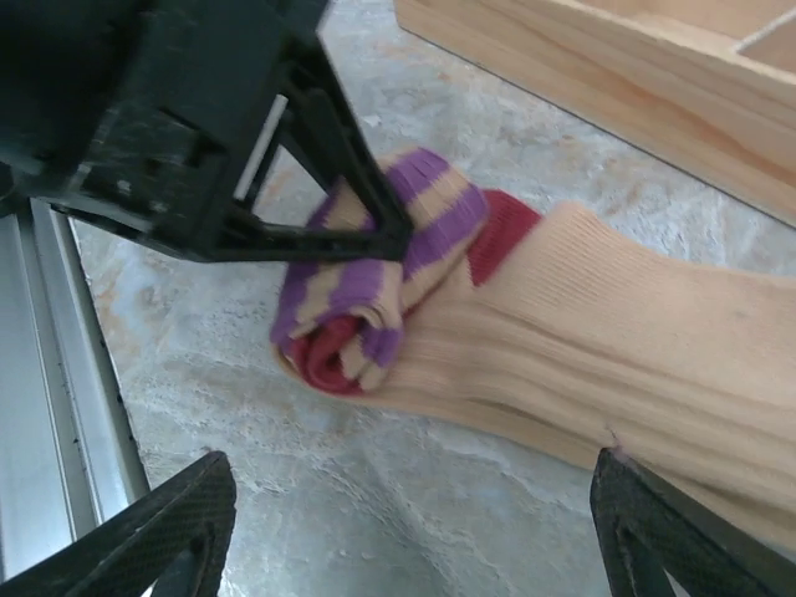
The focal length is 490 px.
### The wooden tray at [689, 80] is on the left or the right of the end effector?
right

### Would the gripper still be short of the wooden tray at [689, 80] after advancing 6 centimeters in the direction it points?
yes

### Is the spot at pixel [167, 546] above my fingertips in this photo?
no

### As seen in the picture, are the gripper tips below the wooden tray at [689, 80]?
yes

